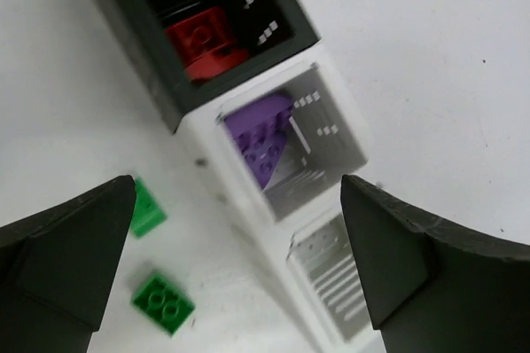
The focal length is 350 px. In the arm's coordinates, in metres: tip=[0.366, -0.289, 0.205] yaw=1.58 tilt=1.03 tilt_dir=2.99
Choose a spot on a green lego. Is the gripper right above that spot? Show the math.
Green lego: pixel (159, 297)
Going straight down, the gripper lands at: (191, 184)
Error right in the image ≈ -0.028 m
Error up in the image ≈ -0.097 m
Image right, in the arm's axes = (cos(yaw), sin(yaw)) = (cos(1.58), sin(1.58)) = (-0.009, 1.000)
Image up, in the arm's axes = (-sin(yaw), cos(yaw)) = (-1.000, -0.009)
Move = error right · image right + error up · image up = -0.028 · (-0.009, 1.000) + (-0.097) · (-1.000, -0.009) = (0.097, -0.027) m
Goal = tip + move = (0.366, -0.289) + (0.097, -0.027) = (0.463, -0.316) m
Length of the move = √(0.097² + (-0.027)²) = 0.101 m
Lined up (within 0.02 m)? 0.101 ≥ 0.02, so no
